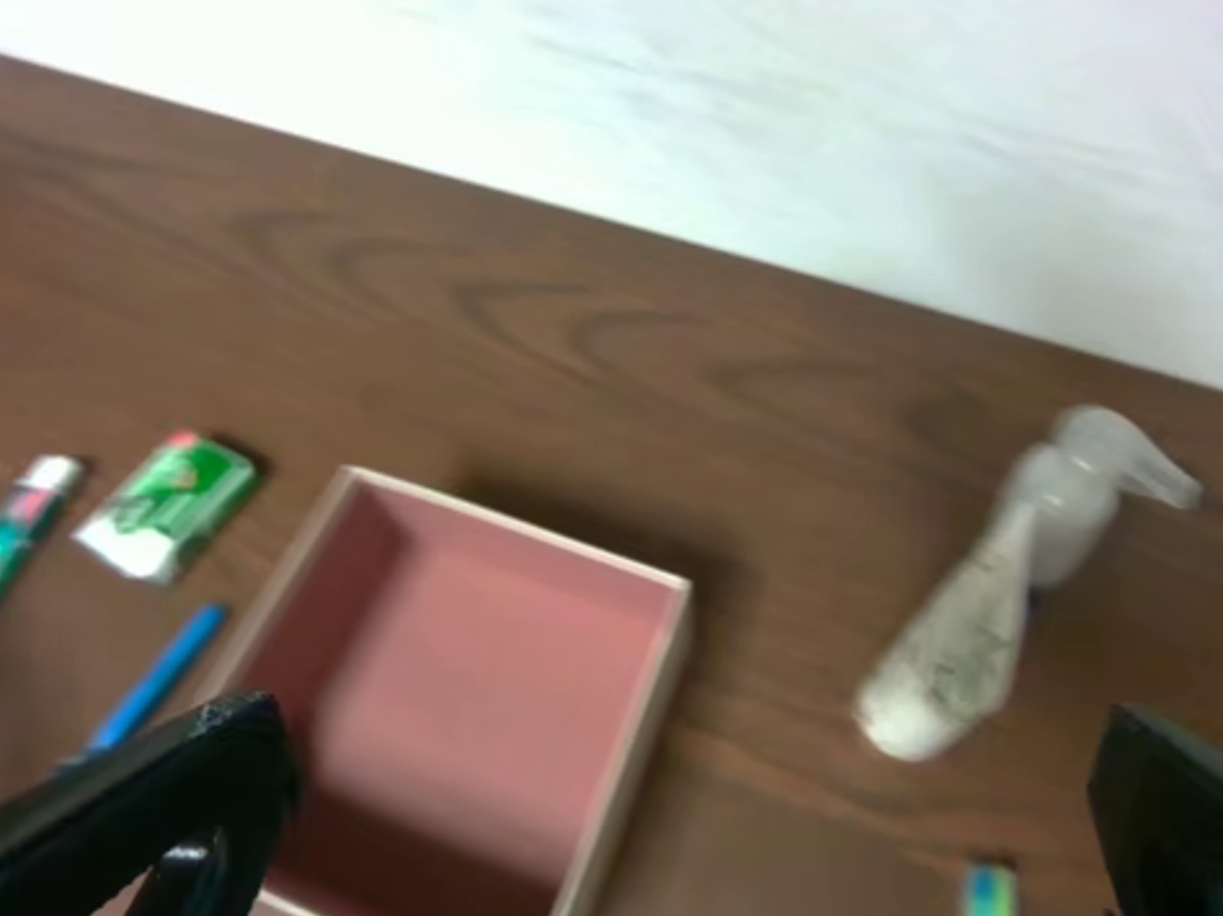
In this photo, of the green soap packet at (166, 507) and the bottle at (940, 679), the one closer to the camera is the bottle.
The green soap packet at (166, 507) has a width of 6 cm.
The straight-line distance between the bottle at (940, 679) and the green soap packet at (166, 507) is 45 cm.
